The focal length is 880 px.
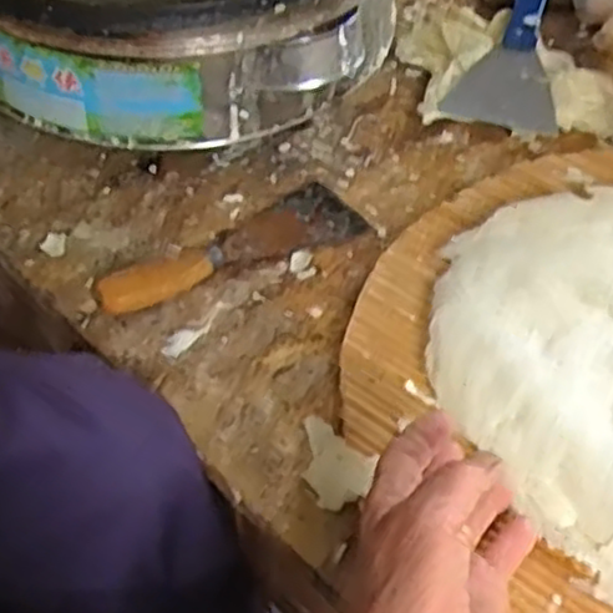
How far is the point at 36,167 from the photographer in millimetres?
696

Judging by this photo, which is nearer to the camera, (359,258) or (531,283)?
(531,283)

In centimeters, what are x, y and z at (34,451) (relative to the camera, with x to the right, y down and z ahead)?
(-14.0, 7.5, 45.6)

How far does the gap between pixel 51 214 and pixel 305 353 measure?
237mm

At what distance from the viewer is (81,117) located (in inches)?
26.15

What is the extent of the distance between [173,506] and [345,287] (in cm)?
19.5

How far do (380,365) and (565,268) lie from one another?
14.1 cm

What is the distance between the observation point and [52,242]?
0.639 meters

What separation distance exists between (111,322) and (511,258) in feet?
0.880

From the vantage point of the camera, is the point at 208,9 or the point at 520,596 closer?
the point at 520,596

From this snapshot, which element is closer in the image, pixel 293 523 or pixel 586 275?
pixel 293 523

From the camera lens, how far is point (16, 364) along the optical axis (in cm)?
46.7

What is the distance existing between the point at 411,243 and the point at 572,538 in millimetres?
235

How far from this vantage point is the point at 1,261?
64.0 centimetres

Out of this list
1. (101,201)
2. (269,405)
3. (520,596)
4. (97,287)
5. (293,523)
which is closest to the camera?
(520,596)

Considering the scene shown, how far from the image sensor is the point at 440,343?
1.764 ft

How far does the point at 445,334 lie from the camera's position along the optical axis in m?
0.540

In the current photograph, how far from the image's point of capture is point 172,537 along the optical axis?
51.0 centimetres

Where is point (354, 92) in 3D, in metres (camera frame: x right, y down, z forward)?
(0.042, -0.188, 0.765)

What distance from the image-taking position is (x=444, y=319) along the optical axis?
0.548 metres

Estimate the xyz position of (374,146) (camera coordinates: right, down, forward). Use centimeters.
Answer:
(5.6, -13.2, 71.4)

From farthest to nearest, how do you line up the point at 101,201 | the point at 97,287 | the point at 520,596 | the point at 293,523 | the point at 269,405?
the point at 101,201 > the point at 97,287 > the point at 269,405 > the point at 293,523 > the point at 520,596

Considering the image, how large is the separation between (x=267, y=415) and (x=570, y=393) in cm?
17.8
